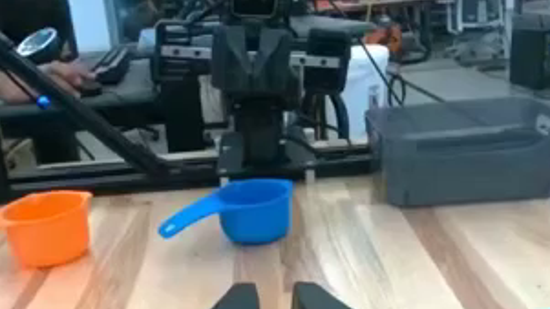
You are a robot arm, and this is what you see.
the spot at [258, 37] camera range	60.7 centimeters
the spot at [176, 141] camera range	113.6 centimeters
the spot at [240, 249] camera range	56.4 centimeters
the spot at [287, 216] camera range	59.0 centimeters
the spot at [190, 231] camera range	61.6 centimeters
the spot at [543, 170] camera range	63.0 centimeters
